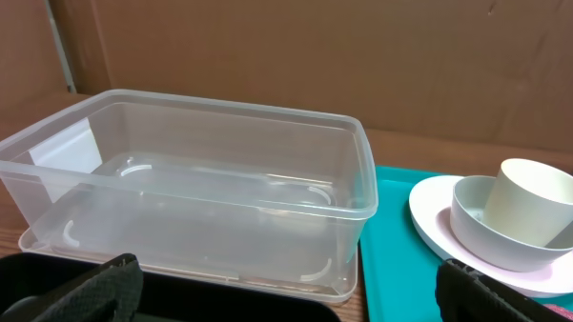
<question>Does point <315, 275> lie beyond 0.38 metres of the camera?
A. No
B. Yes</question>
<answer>A.</answer>
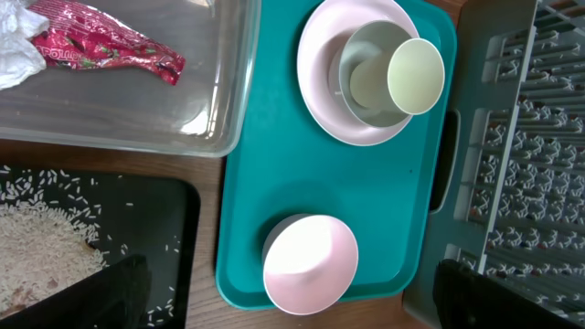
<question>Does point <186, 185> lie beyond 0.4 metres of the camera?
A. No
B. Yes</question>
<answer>A.</answer>
